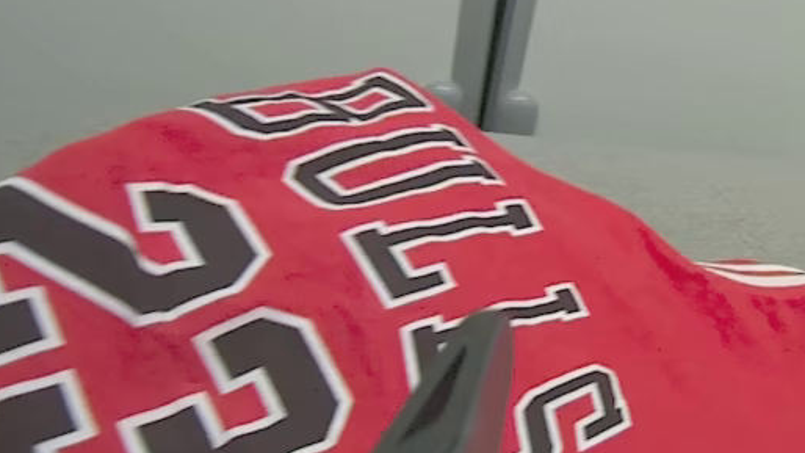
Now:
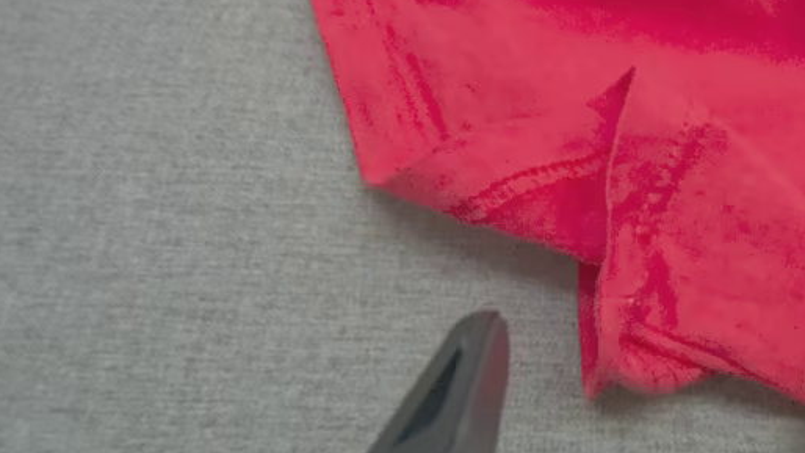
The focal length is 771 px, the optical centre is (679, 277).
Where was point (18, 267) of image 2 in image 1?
out of view
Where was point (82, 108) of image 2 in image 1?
out of view
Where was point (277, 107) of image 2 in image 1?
out of view
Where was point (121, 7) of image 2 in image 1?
out of view
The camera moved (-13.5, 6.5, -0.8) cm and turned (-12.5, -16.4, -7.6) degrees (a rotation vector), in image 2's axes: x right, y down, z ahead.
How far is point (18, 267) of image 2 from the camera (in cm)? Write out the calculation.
In image 1: out of view, so can't triangulate
Estimated depth: about 15.1 cm
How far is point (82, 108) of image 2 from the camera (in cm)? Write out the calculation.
In image 1: out of view, so can't triangulate
Estimated depth: about 17.6 cm
